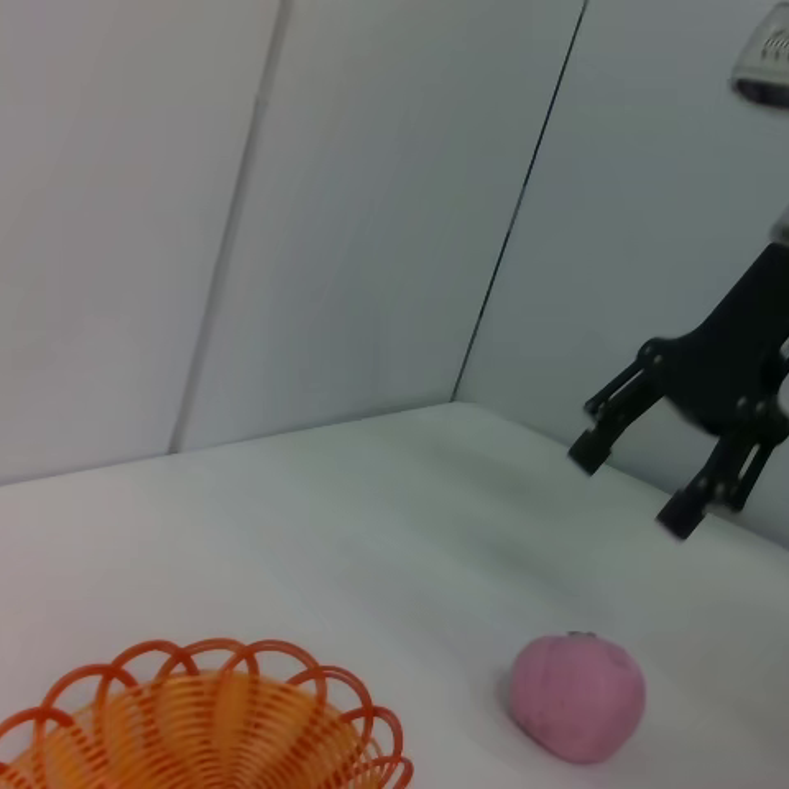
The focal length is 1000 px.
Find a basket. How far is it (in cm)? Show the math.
Pixel: (194, 727)
Edges: (17, 714), (393, 714)
Apparent size = 393 - 17 = 376 px
Actual size ~ 13.3 cm
Depth = focal length * actual size / apparent size = 1000 * 13.3 / 376 = 35.4 cm
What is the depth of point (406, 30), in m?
0.698
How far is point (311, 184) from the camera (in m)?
0.681
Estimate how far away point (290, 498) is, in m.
0.672
